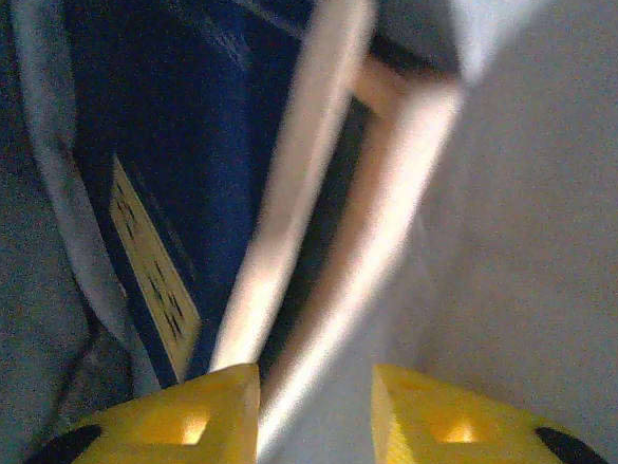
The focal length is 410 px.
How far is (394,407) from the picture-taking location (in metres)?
0.07

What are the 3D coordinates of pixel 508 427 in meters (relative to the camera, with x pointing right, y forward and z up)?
(0.031, 0.064, -0.031)

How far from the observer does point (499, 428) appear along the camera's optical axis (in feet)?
0.21

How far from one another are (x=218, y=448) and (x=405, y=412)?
0.03 m

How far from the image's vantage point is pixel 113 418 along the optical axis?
0.221 feet

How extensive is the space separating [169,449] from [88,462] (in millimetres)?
10

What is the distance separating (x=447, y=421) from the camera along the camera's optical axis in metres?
0.07

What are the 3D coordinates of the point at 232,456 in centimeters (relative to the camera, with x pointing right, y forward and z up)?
(-1.3, 6.8, -3.7)

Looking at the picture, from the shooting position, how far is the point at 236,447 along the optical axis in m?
0.07

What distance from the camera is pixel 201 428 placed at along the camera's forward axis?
0.07 m

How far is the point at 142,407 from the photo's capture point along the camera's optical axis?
0.07 m

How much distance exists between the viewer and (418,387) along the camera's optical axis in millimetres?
78

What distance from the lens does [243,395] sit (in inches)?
3.01

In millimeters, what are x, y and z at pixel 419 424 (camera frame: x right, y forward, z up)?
(18, 65, -30)
